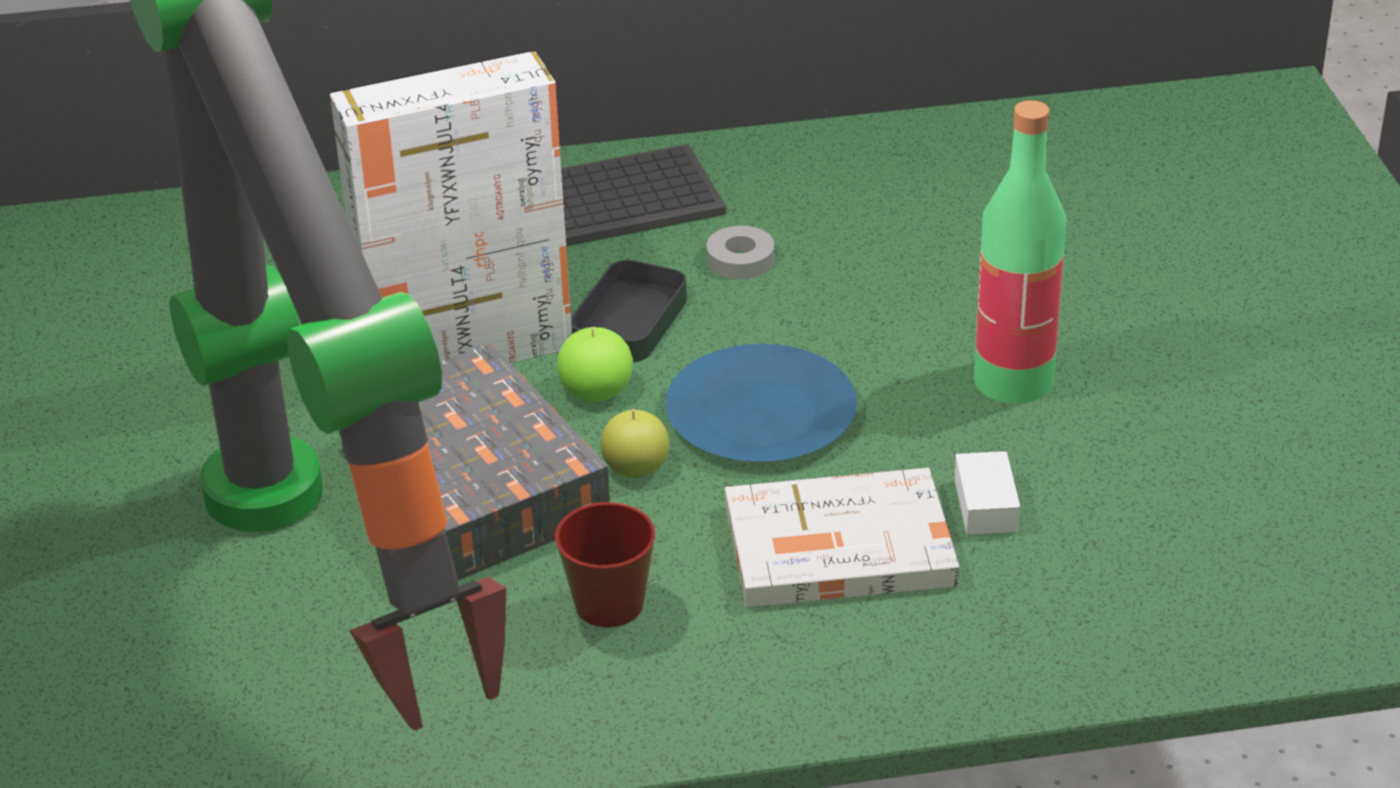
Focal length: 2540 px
Q1. How far off is the bottle at (1021, 271) from whoever took this picture? Reply in plain English.
A1. The bottle at (1021, 271) sits 2.31m from the camera.

Q2. How far into the scene is the tray at (634, 304), counting from the camera? Reply in plain English.
A2. Seen from the camera, the tray at (634, 304) lies at a depth of 2.54m.

Q3. Can you tell me which is farther away, the spot at pixel (892, 210) or the spot at pixel (1196, 507)? Reply in plain English.
A3. Of the spot at pixel (892, 210) and the spot at pixel (1196, 507), the camera is farther from the spot at pixel (892, 210).

